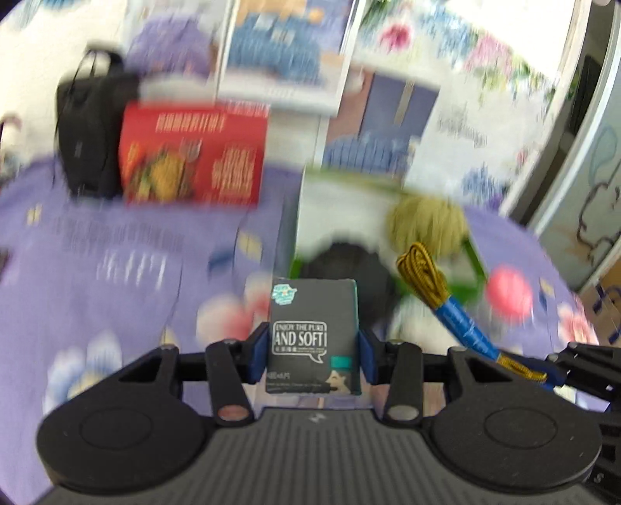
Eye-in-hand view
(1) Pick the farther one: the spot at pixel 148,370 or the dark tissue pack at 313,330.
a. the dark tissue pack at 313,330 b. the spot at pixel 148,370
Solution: a. the dark tissue pack at 313,330
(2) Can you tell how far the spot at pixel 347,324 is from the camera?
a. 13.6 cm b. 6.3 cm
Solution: a. 13.6 cm
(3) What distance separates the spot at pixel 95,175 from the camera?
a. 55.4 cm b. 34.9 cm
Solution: b. 34.9 cm
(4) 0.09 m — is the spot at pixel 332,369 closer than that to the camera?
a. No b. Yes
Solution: a. No
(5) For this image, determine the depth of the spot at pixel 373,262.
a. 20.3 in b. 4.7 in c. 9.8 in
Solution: c. 9.8 in
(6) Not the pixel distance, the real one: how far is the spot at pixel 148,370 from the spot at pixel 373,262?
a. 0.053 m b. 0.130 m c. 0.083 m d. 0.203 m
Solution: d. 0.203 m
